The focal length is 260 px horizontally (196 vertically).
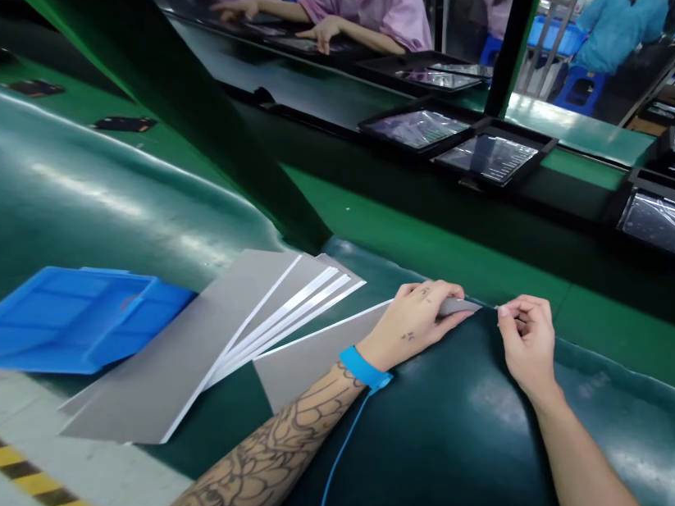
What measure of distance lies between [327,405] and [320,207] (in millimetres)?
406

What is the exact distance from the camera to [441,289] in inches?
11.63

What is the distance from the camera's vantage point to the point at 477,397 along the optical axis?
29.7 centimetres

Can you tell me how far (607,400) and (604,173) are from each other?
67.2 centimetres

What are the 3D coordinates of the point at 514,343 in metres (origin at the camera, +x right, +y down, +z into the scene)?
(0.189, 0.146, 0.251)

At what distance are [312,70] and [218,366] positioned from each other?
1.040 m

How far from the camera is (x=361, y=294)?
0.429 m

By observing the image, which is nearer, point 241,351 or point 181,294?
point 241,351

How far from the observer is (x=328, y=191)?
1.910 feet

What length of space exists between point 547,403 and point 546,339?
0.091m

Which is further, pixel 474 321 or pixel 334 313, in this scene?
pixel 334 313

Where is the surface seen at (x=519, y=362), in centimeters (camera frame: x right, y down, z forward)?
(19.1, 17.2, 24.3)

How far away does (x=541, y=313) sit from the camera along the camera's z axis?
0.253m

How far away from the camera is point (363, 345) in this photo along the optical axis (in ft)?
1.056

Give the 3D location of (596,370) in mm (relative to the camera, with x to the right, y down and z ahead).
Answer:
(329, 225, 242)

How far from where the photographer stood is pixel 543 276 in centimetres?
35.0

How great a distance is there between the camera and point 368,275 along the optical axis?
439mm

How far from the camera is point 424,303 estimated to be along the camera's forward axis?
0.292m

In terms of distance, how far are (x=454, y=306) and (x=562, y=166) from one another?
0.587 meters

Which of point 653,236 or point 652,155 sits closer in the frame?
point 653,236

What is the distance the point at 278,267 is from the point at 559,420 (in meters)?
0.459
